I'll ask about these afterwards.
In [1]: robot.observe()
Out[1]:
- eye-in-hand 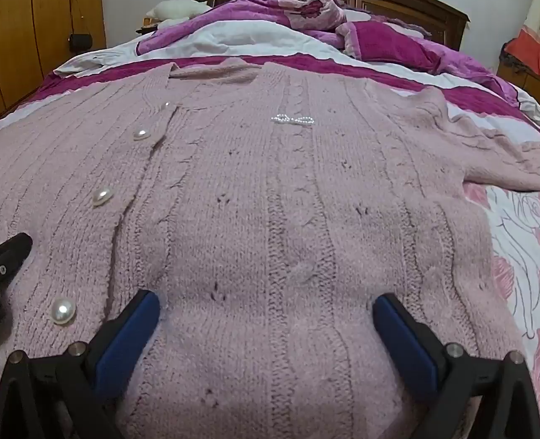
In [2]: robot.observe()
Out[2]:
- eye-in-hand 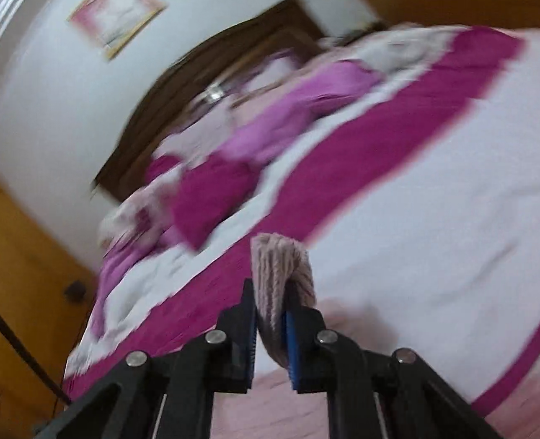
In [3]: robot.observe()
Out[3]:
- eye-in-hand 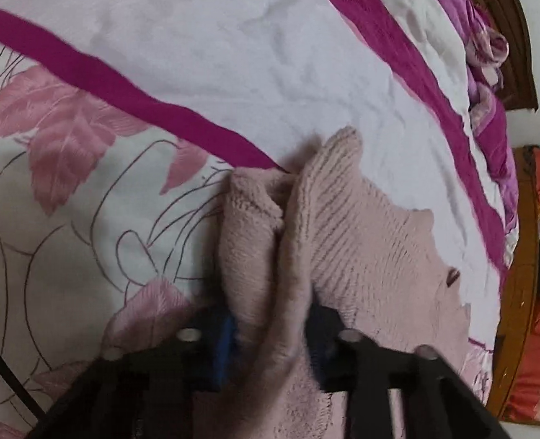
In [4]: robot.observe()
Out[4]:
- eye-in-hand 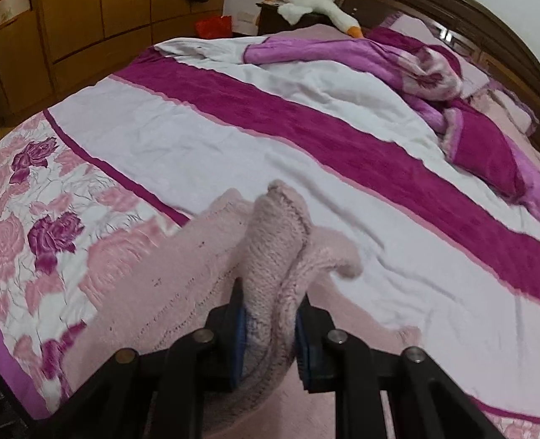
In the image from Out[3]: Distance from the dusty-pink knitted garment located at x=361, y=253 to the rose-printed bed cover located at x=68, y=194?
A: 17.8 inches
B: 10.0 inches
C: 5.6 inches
C
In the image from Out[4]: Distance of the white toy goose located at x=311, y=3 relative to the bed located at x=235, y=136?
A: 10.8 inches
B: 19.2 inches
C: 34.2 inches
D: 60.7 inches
D
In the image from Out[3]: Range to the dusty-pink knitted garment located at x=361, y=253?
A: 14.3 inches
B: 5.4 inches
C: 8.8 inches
B
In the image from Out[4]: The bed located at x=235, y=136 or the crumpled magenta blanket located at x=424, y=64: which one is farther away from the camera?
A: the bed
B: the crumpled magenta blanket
B
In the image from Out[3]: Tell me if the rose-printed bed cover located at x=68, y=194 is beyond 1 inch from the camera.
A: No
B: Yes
B
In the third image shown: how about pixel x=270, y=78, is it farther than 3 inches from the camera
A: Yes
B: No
A
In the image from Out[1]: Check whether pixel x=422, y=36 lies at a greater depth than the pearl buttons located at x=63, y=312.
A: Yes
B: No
A
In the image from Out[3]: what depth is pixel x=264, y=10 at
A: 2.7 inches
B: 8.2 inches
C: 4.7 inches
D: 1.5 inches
C
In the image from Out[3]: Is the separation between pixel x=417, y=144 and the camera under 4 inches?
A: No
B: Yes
A
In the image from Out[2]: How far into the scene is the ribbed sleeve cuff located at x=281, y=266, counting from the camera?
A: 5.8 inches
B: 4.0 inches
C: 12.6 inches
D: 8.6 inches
B
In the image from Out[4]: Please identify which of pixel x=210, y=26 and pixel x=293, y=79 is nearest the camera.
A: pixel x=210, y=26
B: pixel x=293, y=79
B
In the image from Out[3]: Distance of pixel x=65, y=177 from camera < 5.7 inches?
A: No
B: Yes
B
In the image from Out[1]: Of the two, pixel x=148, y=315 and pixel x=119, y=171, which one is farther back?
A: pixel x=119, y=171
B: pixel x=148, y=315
A
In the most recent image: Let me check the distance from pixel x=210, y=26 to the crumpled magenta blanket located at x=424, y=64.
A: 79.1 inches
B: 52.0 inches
A
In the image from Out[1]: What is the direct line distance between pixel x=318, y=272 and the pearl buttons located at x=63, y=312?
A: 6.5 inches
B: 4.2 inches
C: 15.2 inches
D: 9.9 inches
B
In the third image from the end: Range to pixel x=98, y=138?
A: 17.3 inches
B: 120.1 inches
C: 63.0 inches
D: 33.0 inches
C
